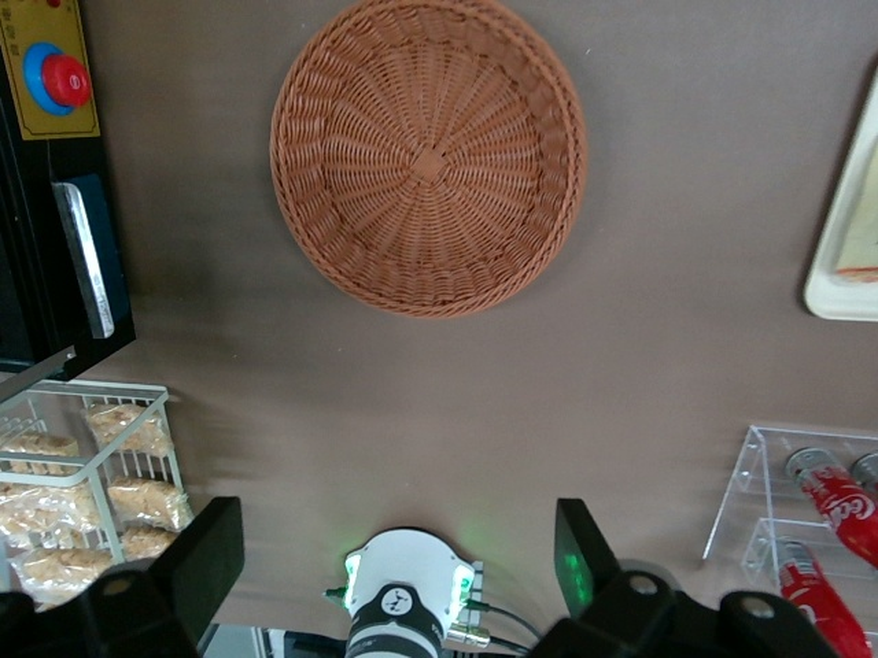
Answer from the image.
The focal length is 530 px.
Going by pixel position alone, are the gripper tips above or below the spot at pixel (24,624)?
Above.
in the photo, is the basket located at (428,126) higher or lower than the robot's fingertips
Higher.
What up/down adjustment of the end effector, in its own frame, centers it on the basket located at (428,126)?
Up: 19 cm.
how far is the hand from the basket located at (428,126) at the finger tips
43 cm.
